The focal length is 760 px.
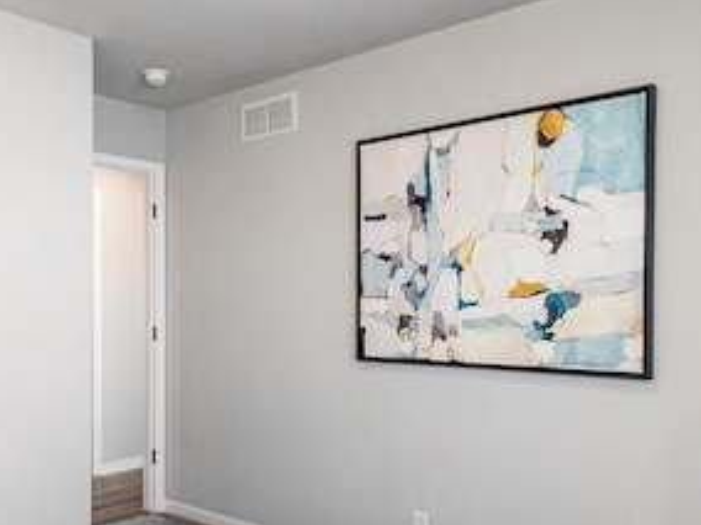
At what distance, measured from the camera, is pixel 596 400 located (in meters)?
3.02

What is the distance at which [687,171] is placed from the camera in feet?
9.43

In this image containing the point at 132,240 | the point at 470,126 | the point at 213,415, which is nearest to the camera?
the point at 470,126

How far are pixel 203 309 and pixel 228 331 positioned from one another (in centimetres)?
26

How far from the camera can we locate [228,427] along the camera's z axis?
4.38 meters

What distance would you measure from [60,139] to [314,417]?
1.86 metres

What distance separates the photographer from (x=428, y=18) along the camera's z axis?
342 centimetres

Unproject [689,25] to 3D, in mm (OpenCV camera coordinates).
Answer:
(1214, -842, 2905)

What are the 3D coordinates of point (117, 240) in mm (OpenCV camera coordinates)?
(-1865, -166, 5978)

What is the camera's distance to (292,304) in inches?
161

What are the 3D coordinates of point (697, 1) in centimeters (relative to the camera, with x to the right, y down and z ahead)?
(123, -92, 289)

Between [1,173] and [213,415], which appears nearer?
[1,173]

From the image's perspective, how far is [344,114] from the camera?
12.8 ft

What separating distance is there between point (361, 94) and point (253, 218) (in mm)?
954

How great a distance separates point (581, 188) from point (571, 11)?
0.73 meters

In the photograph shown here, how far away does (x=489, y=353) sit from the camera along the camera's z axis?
10.8 feet

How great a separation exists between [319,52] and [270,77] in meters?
0.48

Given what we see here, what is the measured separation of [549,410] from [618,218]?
2.68 feet

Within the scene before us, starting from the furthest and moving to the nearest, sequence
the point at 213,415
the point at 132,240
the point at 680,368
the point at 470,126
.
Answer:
the point at 132,240
the point at 213,415
the point at 470,126
the point at 680,368

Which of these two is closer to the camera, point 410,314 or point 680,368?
point 680,368

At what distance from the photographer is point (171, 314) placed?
476 centimetres

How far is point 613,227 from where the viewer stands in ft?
9.73
